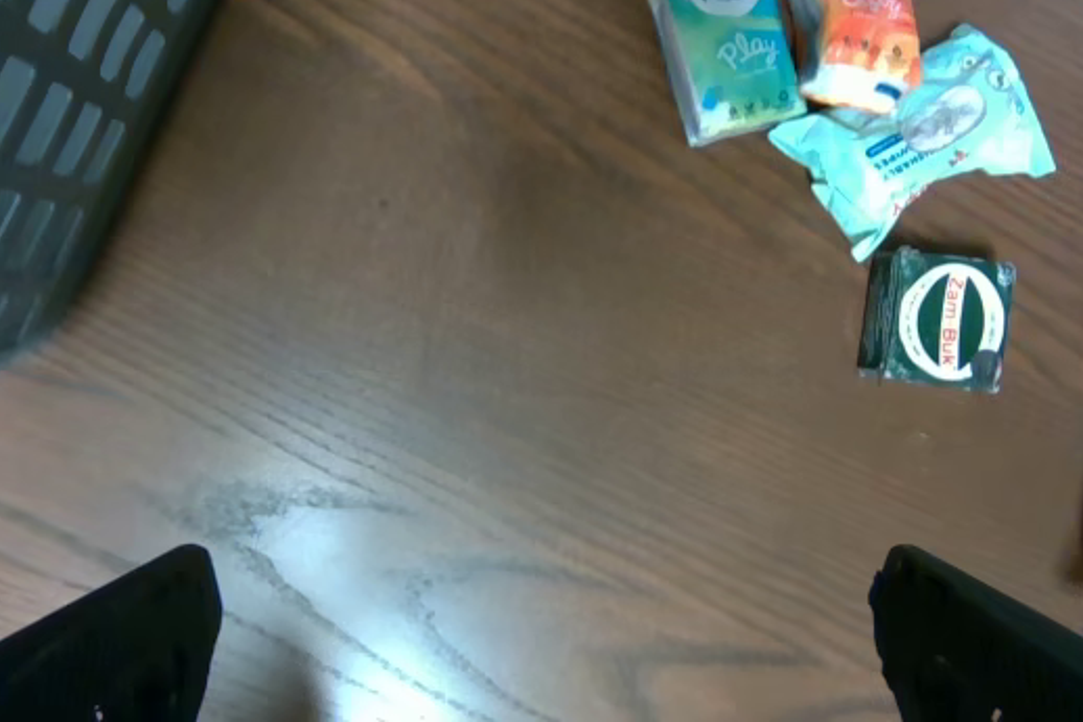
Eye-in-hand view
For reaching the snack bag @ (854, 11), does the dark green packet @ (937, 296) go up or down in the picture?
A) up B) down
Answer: A
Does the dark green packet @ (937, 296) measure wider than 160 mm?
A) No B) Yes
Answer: A
